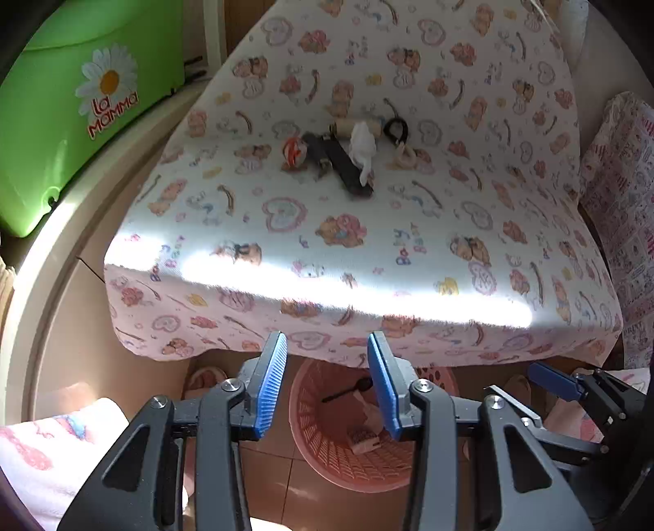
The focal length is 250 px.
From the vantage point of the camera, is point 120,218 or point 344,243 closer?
point 344,243

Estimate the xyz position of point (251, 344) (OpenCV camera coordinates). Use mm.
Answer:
(-88, 85, 282)

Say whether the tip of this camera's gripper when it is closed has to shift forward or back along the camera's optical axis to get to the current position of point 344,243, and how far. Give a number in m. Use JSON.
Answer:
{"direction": "forward", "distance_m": 0.033}

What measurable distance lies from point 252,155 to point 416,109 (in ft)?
0.633

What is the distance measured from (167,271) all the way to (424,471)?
17.0cm

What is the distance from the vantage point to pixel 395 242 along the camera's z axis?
16.6 cm

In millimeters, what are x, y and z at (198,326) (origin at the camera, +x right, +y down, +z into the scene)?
(-140, 59, 248)

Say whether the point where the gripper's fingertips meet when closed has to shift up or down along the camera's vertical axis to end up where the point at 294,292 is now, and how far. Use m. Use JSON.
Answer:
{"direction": "up", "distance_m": 0.024}

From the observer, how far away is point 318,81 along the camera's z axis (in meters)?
0.218

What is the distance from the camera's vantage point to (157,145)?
0.832ft

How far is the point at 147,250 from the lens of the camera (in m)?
0.151

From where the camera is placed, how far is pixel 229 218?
170 mm

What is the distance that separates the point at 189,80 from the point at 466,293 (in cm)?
56.2

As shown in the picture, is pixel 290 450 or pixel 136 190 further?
pixel 290 450

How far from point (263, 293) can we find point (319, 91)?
0.232 m

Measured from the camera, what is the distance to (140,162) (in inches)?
9.18

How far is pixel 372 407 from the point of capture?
469mm

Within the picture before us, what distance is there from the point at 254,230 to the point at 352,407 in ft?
1.484

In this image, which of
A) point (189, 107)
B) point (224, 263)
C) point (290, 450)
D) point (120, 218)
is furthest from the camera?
point (290, 450)

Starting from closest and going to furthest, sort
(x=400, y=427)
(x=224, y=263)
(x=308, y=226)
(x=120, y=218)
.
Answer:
(x=400, y=427)
(x=224, y=263)
(x=308, y=226)
(x=120, y=218)

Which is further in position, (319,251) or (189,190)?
(189,190)

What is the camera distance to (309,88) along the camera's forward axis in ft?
0.735

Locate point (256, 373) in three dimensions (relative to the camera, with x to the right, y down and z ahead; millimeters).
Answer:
(-25, 37, 85)

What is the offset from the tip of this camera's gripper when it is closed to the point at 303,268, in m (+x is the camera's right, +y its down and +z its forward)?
(-0.013, -0.037, 0.020)

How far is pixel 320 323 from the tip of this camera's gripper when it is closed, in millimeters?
22

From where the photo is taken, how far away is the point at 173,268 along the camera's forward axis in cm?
14.4

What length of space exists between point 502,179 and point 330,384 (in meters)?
0.482
